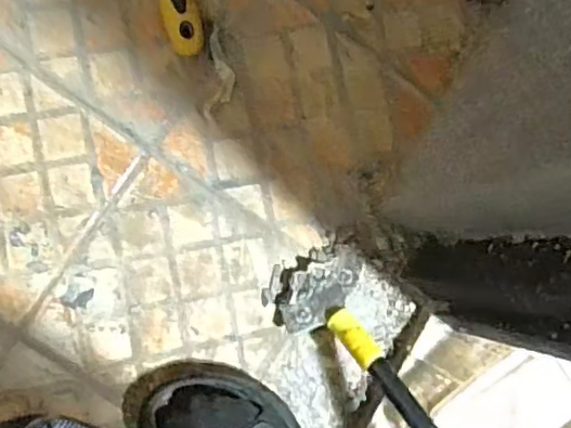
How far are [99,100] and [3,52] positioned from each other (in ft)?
0.30

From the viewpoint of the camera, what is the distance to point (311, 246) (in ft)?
2.05

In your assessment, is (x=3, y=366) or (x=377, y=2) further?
(x=377, y=2)

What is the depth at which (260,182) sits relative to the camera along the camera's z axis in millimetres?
620

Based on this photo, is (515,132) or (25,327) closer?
(515,132)

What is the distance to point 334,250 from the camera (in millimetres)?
624

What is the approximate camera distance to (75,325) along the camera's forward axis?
22.87 inches

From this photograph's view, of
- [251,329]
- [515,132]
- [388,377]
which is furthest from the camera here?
[251,329]

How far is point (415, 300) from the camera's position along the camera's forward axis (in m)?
0.64

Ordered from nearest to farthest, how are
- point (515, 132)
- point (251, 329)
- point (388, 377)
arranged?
point (515, 132) < point (388, 377) < point (251, 329)

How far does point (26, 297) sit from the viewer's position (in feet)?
1.88

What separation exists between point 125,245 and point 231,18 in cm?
23.2

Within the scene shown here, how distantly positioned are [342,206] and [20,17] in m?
0.34

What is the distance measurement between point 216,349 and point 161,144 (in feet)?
0.63

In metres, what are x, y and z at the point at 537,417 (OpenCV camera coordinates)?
(0.231, 0.187, 0.625)

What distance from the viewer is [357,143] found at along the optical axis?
2.098ft

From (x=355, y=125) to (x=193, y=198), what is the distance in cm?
17.1

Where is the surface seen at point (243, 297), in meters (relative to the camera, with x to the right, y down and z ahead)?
(-0.039, 0.076, 0.611)

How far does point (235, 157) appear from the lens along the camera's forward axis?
24.34 inches

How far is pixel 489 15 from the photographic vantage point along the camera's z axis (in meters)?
0.66

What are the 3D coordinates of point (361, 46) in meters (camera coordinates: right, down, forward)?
(0.073, -0.163, 0.650)

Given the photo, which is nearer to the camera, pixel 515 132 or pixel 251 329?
pixel 515 132

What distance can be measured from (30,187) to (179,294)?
16.1 centimetres
